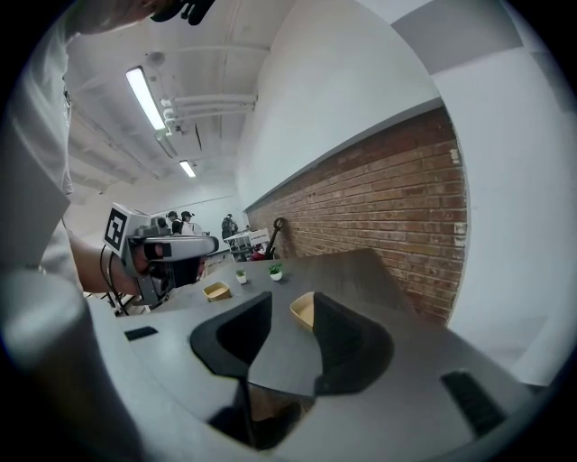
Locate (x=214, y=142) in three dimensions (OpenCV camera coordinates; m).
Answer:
(-1.931, -2.048, 2.735)

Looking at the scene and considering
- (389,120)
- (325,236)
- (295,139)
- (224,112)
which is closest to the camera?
(389,120)

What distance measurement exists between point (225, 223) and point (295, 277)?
13.638 ft

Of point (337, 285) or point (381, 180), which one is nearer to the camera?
point (337, 285)

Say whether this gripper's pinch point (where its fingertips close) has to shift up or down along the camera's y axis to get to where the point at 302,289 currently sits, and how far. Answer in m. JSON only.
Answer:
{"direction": "down", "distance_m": 0.230}

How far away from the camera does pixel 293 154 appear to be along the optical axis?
44.94 inches

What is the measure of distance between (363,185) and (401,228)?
345mm

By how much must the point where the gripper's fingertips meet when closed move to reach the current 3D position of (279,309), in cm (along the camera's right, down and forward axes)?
(-4.3, 26.4, 35.9)

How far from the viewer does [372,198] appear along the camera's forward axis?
2.467 ft

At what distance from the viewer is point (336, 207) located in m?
1.044

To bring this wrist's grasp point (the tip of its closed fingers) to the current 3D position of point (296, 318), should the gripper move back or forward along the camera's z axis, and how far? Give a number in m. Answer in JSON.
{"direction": "forward", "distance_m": 0.295}

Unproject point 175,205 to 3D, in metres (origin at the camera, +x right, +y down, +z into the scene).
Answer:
(-4.167, -0.735, 3.896)

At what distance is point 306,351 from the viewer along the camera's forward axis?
277 millimetres

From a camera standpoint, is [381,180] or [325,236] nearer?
[381,180]

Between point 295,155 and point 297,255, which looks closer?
point 295,155

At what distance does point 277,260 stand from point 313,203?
2.107 feet

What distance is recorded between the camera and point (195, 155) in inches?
108.38

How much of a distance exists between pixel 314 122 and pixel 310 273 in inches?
38.76

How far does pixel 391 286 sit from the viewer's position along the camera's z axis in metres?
0.426

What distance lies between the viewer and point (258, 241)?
7.980 ft

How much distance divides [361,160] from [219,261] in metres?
4.466

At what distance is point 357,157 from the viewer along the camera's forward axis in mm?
760

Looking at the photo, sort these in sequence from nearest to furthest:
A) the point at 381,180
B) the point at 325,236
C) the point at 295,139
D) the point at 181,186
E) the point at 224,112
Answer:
1. the point at 381,180
2. the point at 295,139
3. the point at 325,236
4. the point at 224,112
5. the point at 181,186

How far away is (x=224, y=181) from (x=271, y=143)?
4.019m

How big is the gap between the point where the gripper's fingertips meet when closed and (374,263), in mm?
693

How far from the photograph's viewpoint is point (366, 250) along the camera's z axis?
2.673 feet

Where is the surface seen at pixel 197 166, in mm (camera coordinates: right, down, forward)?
(-3022, -1888, 3591)
